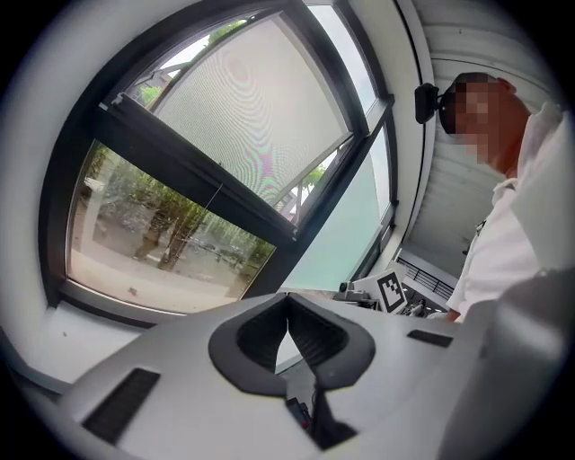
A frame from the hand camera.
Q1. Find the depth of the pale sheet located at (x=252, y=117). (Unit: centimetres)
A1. 52.4 cm

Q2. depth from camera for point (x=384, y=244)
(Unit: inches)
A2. 101.2 in

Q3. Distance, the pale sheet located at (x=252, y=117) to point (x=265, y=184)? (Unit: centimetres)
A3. 37.2 cm

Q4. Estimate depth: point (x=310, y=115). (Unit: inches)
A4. 23.7 in

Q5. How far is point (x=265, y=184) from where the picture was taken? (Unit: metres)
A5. 0.783 m

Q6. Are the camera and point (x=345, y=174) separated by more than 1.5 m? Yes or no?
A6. No

